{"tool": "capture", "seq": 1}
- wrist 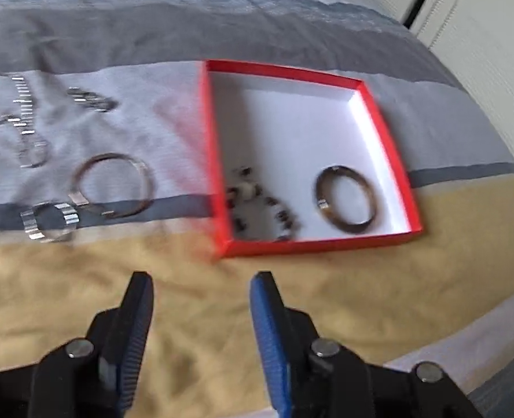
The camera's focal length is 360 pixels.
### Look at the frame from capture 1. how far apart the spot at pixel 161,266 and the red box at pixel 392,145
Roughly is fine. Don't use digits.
Twenty-seven centimetres

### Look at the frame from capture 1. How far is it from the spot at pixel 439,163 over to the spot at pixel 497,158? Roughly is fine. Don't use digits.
Nineteen centimetres

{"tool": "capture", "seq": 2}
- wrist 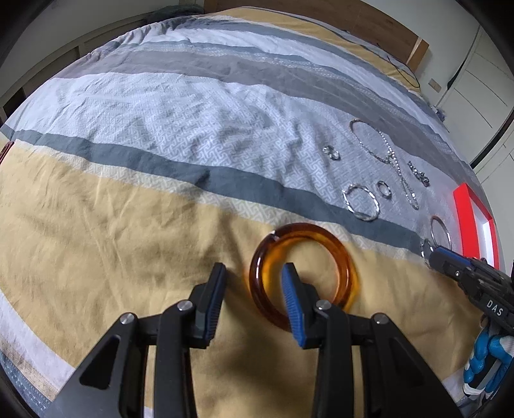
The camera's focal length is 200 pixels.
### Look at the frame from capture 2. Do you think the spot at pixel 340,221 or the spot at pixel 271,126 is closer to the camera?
The spot at pixel 340,221

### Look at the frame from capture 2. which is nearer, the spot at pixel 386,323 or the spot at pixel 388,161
The spot at pixel 386,323

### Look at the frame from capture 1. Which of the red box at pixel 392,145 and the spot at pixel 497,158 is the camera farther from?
The spot at pixel 497,158

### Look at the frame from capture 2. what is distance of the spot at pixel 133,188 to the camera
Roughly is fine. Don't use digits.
Thirteen centimetres

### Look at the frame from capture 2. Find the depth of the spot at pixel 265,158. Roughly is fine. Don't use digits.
Seventeen centimetres

